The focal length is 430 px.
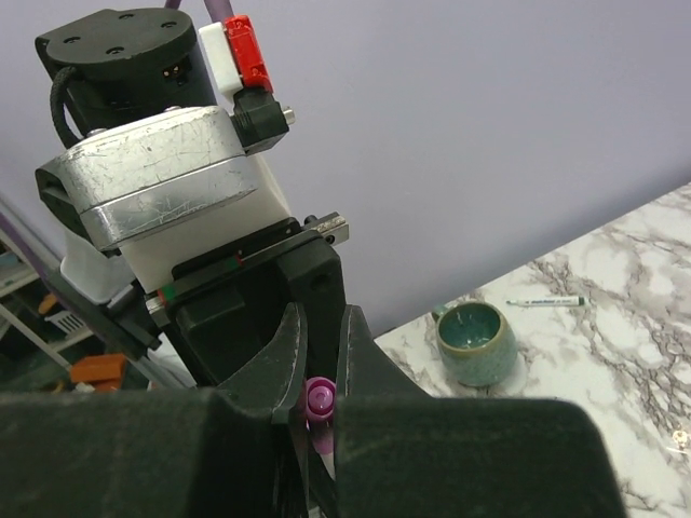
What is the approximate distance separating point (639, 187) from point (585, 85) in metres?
0.26

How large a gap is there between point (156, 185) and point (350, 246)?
22.87 inches

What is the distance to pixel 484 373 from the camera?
547 mm

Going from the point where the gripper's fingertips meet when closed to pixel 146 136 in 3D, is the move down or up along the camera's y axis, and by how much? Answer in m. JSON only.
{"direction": "up", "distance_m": 0.053}

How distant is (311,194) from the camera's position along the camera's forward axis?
0.63 m

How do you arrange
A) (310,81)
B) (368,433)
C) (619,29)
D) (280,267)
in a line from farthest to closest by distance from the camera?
(619,29)
(310,81)
(280,267)
(368,433)

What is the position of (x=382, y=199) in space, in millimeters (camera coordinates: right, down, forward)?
(54, -97, 664)

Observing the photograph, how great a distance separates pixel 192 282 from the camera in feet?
0.45

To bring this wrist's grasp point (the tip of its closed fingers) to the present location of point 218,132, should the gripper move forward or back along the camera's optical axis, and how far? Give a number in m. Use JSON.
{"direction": "back", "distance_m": 0.031}

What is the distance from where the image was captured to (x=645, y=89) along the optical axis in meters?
0.67

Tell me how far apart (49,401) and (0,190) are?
2.137ft

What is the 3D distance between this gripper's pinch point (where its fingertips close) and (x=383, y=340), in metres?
0.56

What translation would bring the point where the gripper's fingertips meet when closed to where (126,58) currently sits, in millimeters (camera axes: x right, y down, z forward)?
(-78, -96, 9)

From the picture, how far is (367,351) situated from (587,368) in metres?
0.53

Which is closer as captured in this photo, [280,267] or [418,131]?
[280,267]

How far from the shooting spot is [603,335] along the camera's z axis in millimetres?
545

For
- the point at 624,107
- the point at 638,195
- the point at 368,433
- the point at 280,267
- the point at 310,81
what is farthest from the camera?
the point at 638,195

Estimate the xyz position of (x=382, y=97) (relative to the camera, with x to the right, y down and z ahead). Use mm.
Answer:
(47, -225, 580)

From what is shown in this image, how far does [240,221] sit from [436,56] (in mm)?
521

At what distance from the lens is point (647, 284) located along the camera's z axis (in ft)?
1.88

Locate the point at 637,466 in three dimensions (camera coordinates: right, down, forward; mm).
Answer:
(294, 209, 426)

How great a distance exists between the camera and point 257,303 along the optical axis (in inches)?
5.95

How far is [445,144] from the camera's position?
0.64 meters

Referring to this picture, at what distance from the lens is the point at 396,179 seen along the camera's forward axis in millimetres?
652

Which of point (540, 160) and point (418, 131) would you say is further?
point (540, 160)

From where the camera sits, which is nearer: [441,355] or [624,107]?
[441,355]

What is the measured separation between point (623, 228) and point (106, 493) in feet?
2.56
